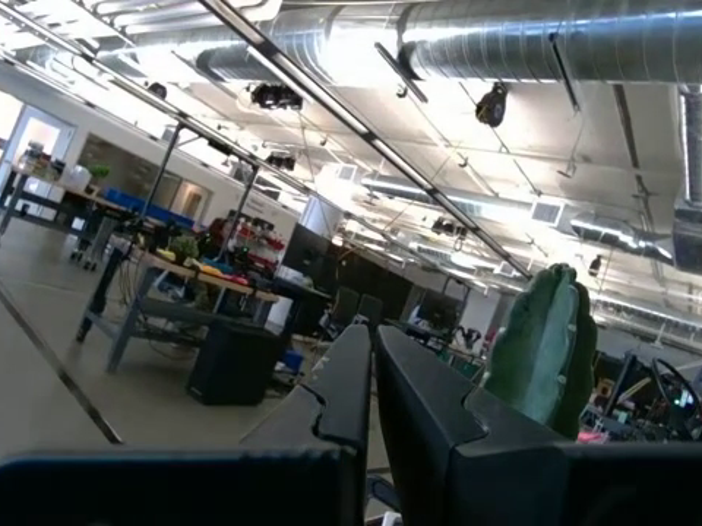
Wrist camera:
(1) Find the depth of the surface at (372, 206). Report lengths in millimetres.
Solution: 4883 mm
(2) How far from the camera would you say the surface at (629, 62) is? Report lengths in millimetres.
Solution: 1789 mm
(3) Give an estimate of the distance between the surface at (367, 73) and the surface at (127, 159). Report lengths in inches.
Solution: 124.4 in
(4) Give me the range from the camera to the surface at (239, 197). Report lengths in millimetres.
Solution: 4939 mm
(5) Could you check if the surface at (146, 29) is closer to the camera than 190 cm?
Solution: Nope
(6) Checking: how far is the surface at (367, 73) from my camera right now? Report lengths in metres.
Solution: 2.910 m
